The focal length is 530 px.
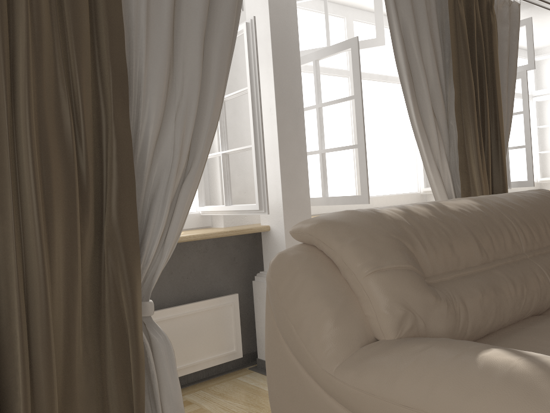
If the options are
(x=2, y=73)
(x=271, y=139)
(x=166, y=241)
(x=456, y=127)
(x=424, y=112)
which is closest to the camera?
(x=2, y=73)

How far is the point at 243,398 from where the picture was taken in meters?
2.55

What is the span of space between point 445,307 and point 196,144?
1.11 m

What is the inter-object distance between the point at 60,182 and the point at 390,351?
3.62 feet

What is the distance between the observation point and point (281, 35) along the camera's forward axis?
280 centimetres

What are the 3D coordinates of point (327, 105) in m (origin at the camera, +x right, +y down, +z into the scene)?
(0.30, -0.59, 3.07)

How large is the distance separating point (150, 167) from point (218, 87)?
431 mm

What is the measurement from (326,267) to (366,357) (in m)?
0.33

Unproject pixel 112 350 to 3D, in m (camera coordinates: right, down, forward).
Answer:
(-0.55, 0.48, 1.79)

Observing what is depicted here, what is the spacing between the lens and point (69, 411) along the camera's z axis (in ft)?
5.50

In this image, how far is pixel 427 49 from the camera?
9.91 ft

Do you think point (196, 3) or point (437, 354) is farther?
point (196, 3)

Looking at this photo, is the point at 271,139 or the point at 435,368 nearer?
the point at 435,368

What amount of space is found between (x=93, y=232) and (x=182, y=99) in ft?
1.98

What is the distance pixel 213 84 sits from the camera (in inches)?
82.6

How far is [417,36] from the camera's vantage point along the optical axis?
9.59ft

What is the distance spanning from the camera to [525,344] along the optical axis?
1.58 metres

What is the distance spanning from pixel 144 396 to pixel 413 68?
2.21 m

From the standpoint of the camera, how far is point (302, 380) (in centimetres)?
157

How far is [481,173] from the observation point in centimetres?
306

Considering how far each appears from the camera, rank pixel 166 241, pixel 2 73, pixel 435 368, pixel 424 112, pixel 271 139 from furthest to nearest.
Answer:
1. pixel 424 112
2. pixel 271 139
3. pixel 166 241
4. pixel 2 73
5. pixel 435 368

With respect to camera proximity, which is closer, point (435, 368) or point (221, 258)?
point (435, 368)

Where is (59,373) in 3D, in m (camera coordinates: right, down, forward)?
(-0.67, 0.52, 1.65)
